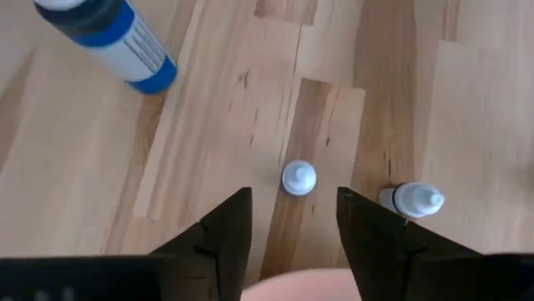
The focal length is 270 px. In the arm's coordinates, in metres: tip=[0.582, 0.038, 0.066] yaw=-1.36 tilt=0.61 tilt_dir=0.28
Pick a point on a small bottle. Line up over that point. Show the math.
Small bottle: at (298, 177)
Where the gripper would land: (292, 205)
Offset right in the picture ≈ 0.001 m
Offset up in the picture ≈ 0.010 m
Picture right, in the arm's axes = (cos(yaw), sin(yaw)) = (cos(-1.36), sin(-1.36)) = (0.209, -0.978)
Picture up, in the arm's axes = (-sin(yaw), cos(yaw)) = (0.978, 0.209)
Move = offset right · picture right + offset up · picture up = 0.001 · (0.209, -0.978) + 0.010 · (0.978, 0.209) = (0.010, 0.001) m
Goal = tip + move = (0.582, 0.038) + (0.010, 0.001) = (0.592, 0.039) m
Distance to move = √(0.010² + 0.001²) = 0.010 m
Lined up to begin with (within 0.02 m)? 0.010 < 0.02, so yes
